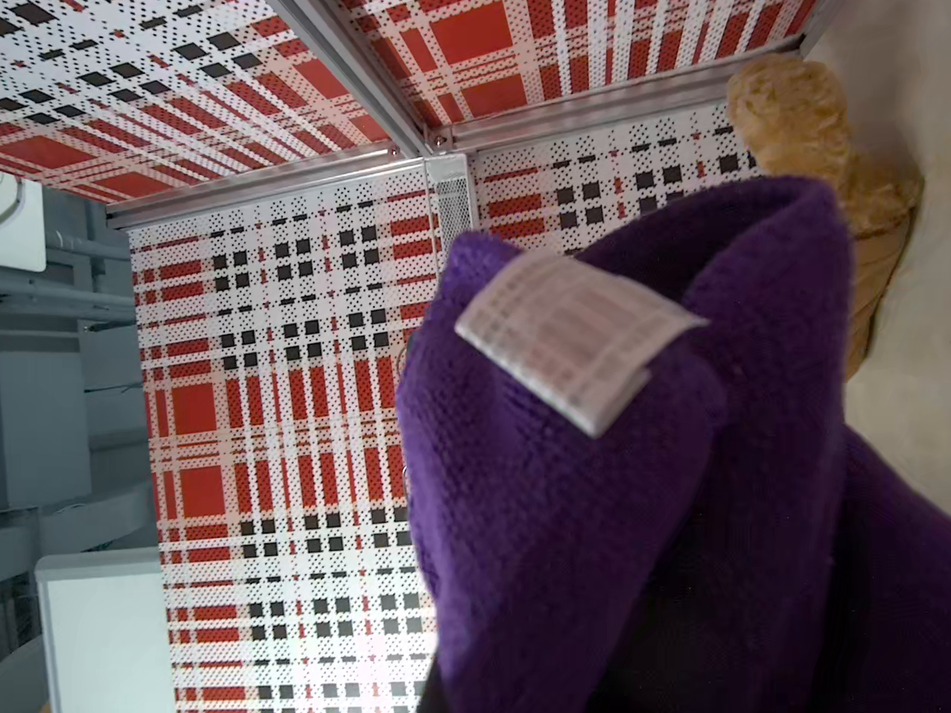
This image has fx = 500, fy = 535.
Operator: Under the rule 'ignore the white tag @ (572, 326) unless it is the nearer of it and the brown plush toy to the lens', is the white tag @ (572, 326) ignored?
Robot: no
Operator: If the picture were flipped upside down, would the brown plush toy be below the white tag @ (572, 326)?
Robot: yes
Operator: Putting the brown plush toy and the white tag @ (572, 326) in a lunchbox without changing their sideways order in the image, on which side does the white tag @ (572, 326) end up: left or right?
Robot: left
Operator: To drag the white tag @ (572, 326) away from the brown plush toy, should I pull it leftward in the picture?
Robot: yes
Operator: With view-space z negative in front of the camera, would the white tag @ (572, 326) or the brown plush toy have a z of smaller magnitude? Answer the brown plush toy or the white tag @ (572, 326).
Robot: the white tag
